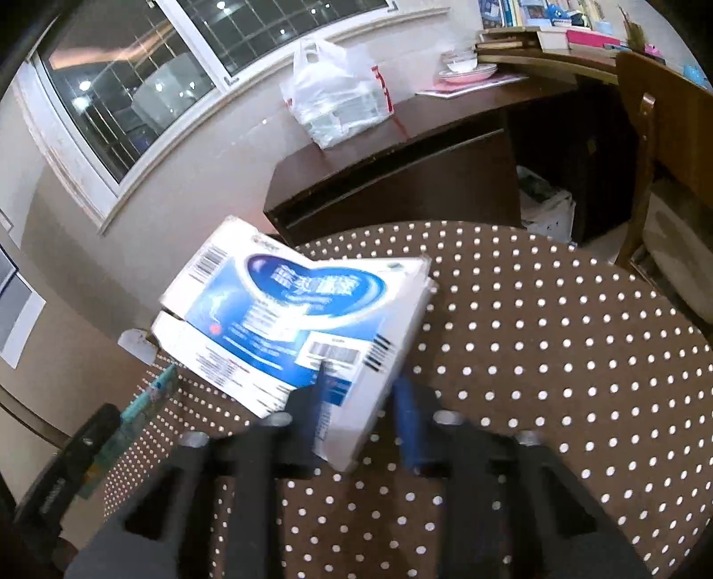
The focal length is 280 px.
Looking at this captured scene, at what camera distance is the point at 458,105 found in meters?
0.51

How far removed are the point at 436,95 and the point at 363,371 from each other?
2.695 ft

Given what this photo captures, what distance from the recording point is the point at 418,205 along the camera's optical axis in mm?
564

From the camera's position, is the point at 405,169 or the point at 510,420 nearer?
the point at 510,420

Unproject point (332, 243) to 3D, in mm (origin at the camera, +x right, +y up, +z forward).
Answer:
(-22, 44, 219)

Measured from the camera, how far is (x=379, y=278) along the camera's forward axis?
0.16m

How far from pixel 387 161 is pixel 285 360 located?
0.47 meters

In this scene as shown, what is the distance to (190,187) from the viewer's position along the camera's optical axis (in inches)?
31.29

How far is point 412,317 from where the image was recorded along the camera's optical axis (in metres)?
0.14

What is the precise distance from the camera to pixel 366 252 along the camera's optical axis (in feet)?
0.64

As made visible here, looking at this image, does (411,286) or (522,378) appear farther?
(411,286)

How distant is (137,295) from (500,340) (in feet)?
4.88

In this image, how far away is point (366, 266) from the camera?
0.17 metres

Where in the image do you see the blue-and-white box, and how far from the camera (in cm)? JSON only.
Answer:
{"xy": [290, 312], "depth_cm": 18.7}

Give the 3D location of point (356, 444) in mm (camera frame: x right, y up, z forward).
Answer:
(-1, -63, 107)

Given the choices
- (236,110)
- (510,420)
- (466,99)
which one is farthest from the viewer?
(236,110)

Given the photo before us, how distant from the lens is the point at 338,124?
59.3cm

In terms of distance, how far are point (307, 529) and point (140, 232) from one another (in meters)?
1.22
